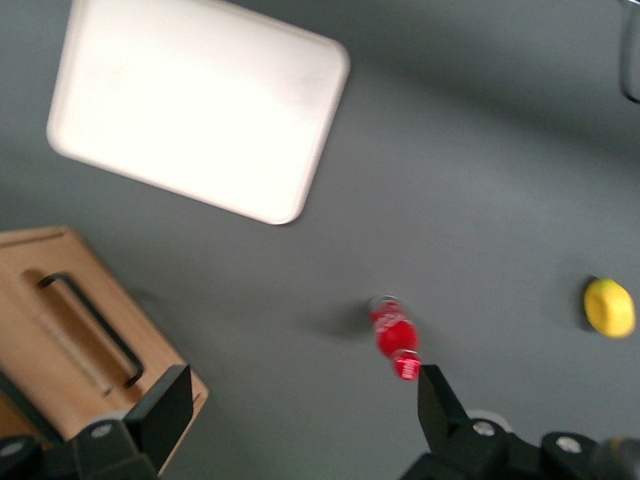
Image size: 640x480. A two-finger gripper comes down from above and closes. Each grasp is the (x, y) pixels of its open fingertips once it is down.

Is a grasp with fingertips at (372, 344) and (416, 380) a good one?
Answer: Yes

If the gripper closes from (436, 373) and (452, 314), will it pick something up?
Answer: No

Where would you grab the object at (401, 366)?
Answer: [[373, 354], [428, 348]]

